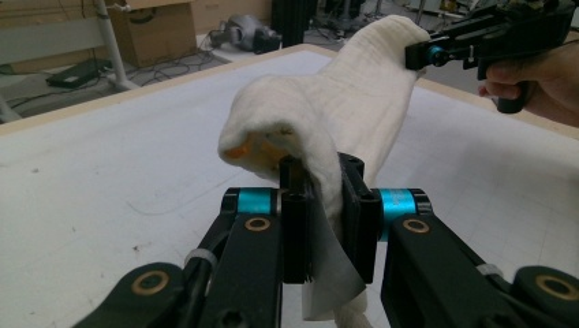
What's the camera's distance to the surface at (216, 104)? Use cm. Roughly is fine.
Roughly 42 cm from the viewpoint.
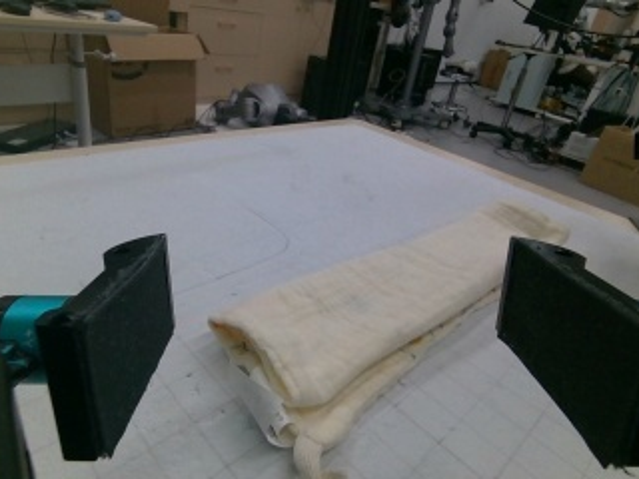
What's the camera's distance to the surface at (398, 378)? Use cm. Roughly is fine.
Roughly 22 cm from the viewpoint.
